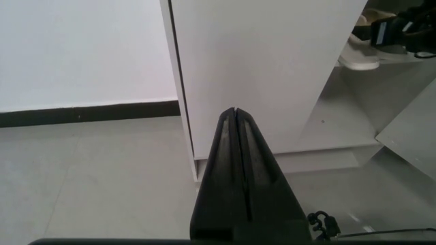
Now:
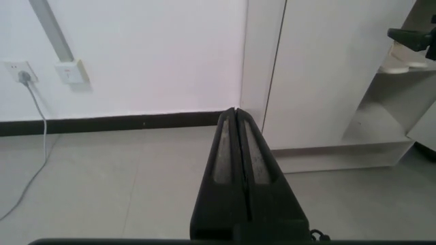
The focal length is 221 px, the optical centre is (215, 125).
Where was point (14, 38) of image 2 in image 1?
out of view
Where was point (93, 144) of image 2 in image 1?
[21, 141]
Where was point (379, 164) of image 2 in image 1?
[347, 166]
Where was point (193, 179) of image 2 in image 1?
[126, 184]
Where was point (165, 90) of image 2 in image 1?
[93, 79]
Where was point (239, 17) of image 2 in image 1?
out of view
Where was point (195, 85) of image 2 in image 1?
[128, 73]
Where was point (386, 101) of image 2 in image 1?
[360, 93]
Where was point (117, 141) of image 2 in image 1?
[49, 136]
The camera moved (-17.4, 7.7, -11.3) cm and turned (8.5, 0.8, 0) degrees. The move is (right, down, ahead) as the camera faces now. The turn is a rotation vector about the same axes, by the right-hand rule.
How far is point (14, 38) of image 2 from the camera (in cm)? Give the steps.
In image 1: out of view, so can't triangulate
Depth ≈ 56.7 cm
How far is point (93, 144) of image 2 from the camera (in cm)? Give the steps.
In image 1: (21, 141)
Lens distortion: small
With the camera's turn undone = (21, 141) rotated by (-8.5, -0.8, 0) degrees = (11, 175)
Shift in x = 11 − 93 = -82 px
Pixels from centre = 11 − 215 = -204 px
Depth = (focal length × move right − pixels from centre × move ahead) ÷ shift = (221 × (-17.4) − (-204) × (-11.3)) ÷ (-82) = (-3845.4 − 2305.2) ÷ (-82) = -6150.6 ÷ (-82) = 75.0 cm
